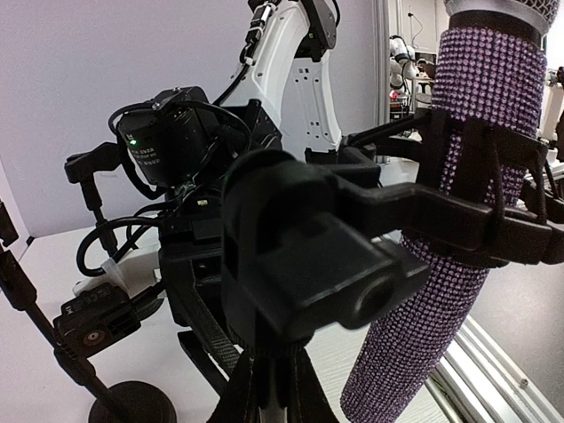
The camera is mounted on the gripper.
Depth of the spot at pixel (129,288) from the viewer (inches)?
6.4 inches
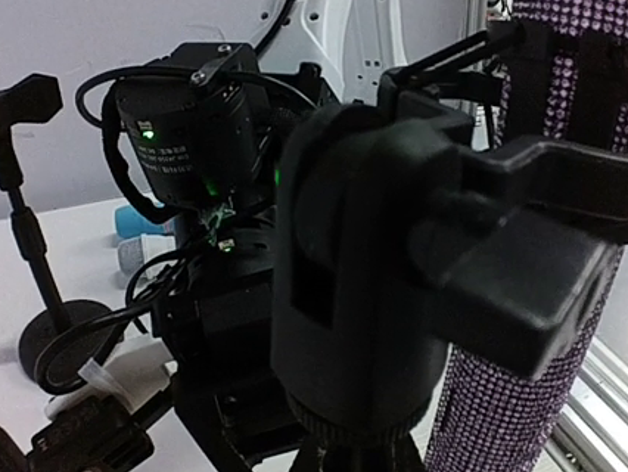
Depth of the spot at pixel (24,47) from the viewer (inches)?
23.2 inches
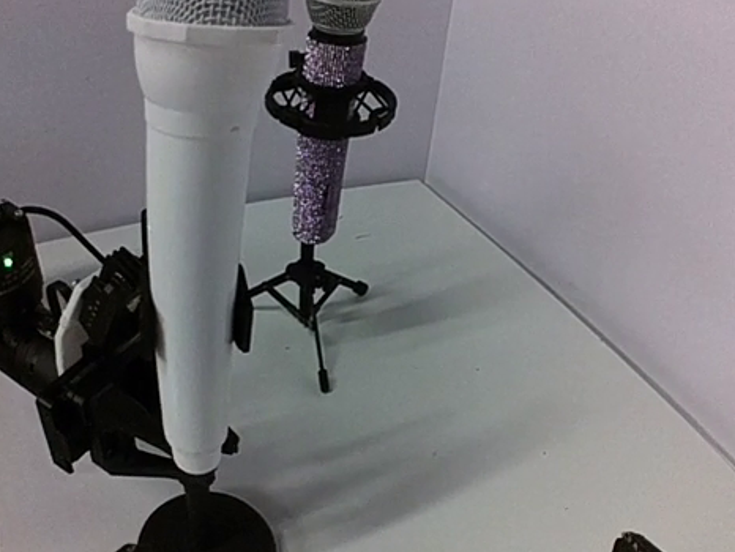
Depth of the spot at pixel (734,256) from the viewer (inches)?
19.3 inches
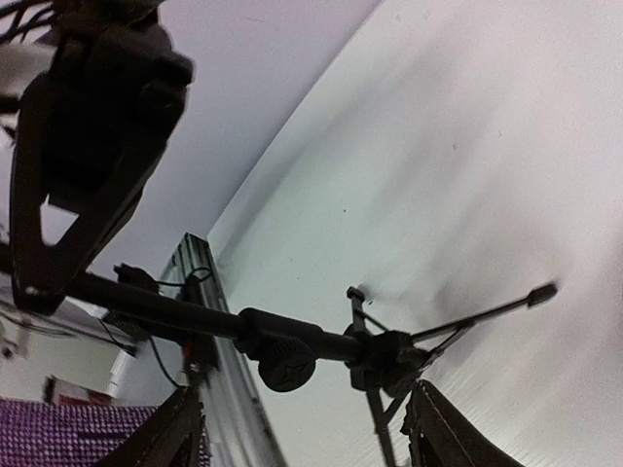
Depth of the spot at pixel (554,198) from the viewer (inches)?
7.9 inches
